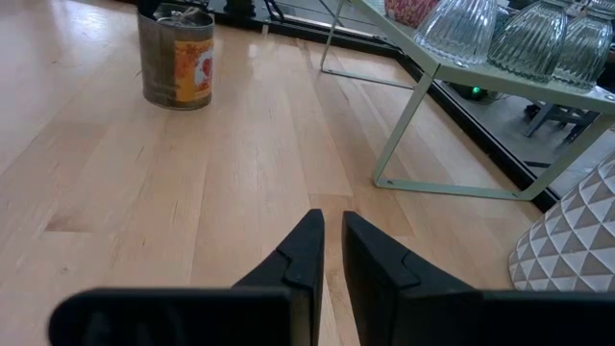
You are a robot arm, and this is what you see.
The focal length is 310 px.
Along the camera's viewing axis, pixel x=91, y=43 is 0.420 m out.
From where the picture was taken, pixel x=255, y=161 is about 0.311 m away.
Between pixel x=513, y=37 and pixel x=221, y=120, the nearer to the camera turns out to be pixel x=513, y=37.
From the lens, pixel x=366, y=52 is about 0.717 m away.
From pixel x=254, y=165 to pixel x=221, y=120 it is 0.084 m.
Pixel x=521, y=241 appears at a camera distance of 0.277 m.
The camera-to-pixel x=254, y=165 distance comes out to 0.305 m.
